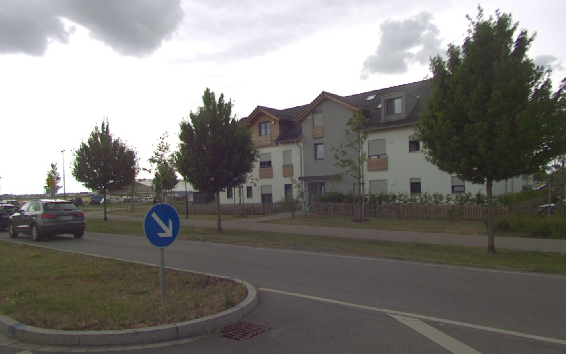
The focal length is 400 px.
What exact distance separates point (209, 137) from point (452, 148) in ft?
35.4

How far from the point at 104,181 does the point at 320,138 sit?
55.2 ft

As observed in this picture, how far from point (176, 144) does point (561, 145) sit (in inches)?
608

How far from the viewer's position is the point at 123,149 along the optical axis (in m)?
27.3

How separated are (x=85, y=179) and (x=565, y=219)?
2612 cm

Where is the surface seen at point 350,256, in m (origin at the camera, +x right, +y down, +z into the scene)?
(1.60, 1.87, 9.69)

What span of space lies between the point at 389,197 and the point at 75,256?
19.8 m

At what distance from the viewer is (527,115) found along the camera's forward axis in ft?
34.3

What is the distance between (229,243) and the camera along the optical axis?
42.6 ft

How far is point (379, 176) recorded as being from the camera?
30.0m

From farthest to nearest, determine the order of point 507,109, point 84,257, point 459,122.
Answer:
point 459,122 → point 507,109 → point 84,257

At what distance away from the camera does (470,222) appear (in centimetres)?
2193

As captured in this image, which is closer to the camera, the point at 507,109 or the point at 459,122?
the point at 507,109

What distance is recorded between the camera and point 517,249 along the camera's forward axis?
43.0ft

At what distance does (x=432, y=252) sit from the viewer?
37.9 ft

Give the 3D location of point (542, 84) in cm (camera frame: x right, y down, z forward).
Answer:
(733, -253, 1209)

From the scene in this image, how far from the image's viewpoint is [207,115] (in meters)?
19.8

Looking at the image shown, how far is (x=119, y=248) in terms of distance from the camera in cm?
1184

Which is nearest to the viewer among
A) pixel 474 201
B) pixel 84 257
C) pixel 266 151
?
pixel 84 257

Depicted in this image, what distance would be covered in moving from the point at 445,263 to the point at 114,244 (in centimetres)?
1020

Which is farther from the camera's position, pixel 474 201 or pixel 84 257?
pixel 474 201

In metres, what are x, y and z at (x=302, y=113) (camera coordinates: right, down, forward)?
(1.55, -5.10, 33.48)

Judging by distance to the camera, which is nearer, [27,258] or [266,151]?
[27,258]
